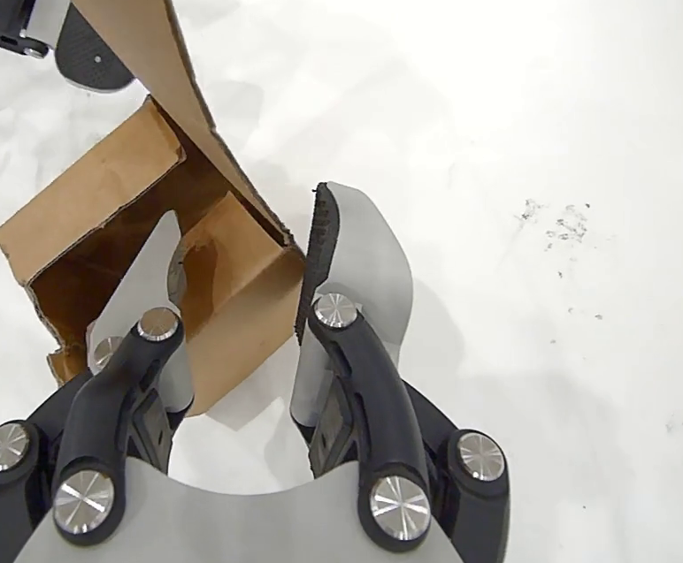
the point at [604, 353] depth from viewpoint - 0.170m
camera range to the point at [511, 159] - 0.190m
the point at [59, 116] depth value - 0.245m
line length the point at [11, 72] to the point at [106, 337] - 0.318m
